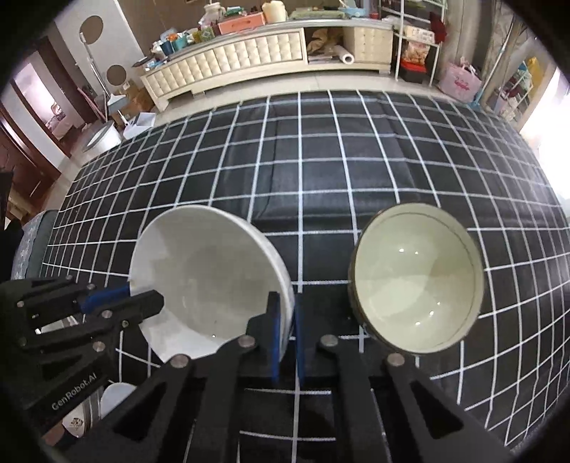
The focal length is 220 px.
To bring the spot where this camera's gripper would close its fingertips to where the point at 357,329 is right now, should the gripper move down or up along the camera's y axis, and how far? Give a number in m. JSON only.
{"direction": "down", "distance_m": 0.036}

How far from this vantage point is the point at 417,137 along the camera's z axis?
24.0cm

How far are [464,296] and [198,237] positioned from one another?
19.7 centimetres

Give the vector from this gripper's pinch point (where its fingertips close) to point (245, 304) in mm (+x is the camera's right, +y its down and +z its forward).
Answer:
(-31, 11, 27)

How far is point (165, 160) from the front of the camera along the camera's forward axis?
0.293m

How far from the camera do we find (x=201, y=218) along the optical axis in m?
0.129

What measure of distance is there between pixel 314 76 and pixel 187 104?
909 mm

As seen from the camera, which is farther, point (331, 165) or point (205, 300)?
point (331, 165)

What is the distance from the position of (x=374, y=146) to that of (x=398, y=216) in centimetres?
14.2

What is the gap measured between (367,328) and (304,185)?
161mm

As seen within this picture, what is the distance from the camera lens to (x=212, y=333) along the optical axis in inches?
5.92

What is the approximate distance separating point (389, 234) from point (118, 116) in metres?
1.906

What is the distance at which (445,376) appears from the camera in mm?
128

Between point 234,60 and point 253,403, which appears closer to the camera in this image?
point 253,403

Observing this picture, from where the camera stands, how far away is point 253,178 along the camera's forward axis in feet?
0.801

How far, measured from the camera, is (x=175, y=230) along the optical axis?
13.3 cm

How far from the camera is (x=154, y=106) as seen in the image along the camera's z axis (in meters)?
1.372

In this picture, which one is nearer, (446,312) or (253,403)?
(446,312)

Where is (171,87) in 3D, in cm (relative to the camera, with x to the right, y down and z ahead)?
(-82.4, -112.0, 112.0)

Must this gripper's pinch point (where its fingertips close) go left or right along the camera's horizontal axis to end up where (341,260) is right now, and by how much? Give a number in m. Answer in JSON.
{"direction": "right", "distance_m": 0.048}

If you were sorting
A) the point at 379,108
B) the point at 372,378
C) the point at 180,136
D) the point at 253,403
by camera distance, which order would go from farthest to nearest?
the point at 180,136, the point at 379,108, the point at 253,403, the point at 372,378

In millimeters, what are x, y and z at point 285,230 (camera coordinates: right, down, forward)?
(0, -11, 210)

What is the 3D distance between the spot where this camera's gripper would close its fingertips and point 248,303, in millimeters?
40

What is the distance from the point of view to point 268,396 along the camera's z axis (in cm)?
14.9

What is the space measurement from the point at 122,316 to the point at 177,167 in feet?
0.803

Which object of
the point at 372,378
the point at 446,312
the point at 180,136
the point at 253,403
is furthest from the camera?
the point at 180,136

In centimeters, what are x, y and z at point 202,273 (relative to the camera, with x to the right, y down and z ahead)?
(-6.3, 2.4, 15.6)
